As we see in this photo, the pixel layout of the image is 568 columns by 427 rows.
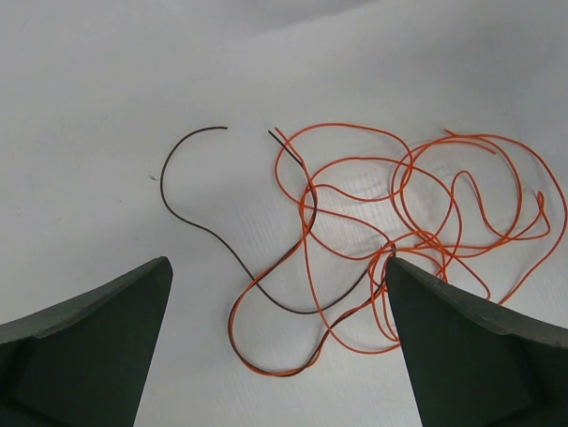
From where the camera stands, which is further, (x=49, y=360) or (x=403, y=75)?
(x=403, y=75)

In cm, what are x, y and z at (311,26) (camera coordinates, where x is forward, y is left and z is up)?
(30.2, -2.2, 15.1)

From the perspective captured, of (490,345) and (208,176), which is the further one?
(208,176)

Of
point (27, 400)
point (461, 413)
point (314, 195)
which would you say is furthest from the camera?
point (314, 195)

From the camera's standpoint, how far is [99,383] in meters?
0.091

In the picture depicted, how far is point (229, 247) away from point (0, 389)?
0.230m

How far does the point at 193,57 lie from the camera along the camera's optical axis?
0.300 meters

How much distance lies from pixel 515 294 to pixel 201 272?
256mm

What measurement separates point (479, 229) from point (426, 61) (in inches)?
5.65

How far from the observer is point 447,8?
30.3cm

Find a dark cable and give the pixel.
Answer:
(203, 227)

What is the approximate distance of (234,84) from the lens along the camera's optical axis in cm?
30.0

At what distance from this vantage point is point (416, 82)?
0.989 feet

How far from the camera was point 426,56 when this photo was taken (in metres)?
0.302

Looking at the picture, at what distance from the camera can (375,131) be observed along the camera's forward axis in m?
0.300

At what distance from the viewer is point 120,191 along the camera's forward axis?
29.6cm

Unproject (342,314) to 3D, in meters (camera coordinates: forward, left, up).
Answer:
(0.288, -0.046, -0.080)

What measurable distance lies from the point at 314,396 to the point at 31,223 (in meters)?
0.270
